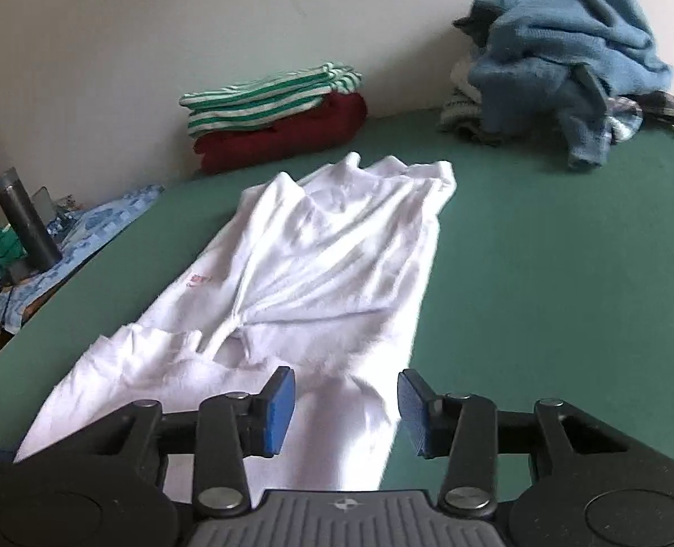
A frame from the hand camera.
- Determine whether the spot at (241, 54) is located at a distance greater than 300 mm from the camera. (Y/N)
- Y
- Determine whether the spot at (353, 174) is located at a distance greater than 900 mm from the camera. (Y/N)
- N
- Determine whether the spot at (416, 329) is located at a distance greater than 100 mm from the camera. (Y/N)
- Y
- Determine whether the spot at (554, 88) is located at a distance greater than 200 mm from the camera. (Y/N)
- Y
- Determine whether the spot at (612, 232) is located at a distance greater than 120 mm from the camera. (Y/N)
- Y
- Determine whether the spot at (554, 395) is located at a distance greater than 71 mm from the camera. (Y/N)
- Y
